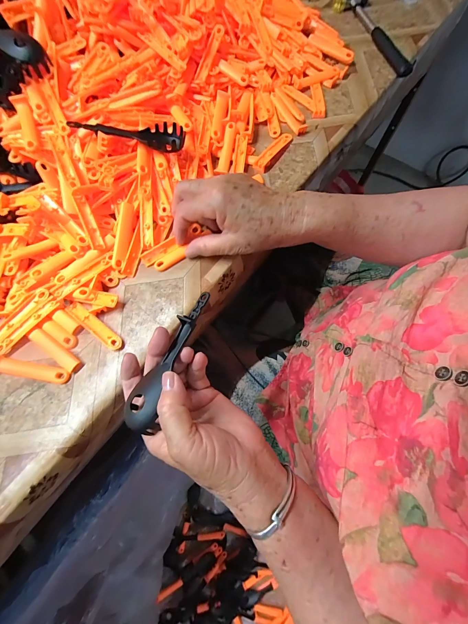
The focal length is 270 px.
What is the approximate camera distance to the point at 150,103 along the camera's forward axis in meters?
0.355

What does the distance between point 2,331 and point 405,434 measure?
378 mm

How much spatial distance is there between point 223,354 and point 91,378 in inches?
7.71

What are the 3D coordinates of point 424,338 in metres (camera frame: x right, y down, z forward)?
(0.155, 0.022, 0.222)

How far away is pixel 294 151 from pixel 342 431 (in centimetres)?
35.0

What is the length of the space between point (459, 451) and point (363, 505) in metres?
0.077

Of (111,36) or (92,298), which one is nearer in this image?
(92,298)

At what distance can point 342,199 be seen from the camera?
0.893 feet

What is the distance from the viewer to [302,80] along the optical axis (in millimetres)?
421

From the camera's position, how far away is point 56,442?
0.810 feet

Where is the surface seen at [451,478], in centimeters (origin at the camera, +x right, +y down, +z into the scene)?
(13.0, 9.9, 16.3)

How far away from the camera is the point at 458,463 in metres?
0.159

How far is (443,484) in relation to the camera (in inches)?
6.54

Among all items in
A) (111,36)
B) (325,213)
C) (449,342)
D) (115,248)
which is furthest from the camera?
(111,36)

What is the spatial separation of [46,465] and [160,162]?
1.100 ft

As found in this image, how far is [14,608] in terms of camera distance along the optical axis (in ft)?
1.408

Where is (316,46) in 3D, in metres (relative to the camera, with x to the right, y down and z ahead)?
(0.136, -0.436, 0.448)

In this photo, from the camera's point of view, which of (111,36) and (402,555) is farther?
(111,36)

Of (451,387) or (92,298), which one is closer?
(451,387)

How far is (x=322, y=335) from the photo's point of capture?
33.0 centimetres

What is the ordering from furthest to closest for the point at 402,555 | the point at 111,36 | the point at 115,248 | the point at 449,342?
1. the point at 111,36
2. the point at 115,248
3. the point at 449,342
4. the point at 402,555

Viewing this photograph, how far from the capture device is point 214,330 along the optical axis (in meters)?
0.455

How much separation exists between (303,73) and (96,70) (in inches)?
12.05
